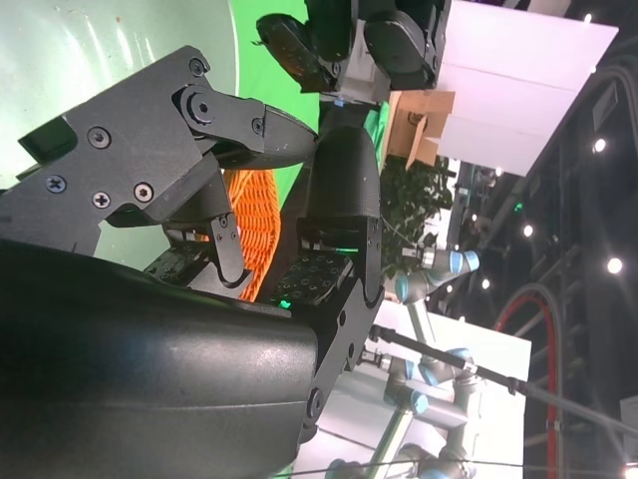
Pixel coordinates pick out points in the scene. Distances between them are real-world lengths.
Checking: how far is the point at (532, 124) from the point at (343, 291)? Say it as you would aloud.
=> two hundred eighty-seven centimetres
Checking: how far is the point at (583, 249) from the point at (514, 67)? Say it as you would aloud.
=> two hundred fifty-five centimetres
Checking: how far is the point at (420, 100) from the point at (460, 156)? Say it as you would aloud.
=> sixty-nine centimetres
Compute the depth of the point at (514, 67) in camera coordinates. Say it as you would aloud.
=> two hundred twenty-eight centimetres
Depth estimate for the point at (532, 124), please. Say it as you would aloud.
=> two hundred fifty-four centimetres
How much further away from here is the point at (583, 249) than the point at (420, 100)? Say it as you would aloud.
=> one hundred fifty-five centimetres
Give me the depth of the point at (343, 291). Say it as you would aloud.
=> fourteen centimetres
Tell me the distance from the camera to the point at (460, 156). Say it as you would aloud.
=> two hundred eighty-nine centimetres
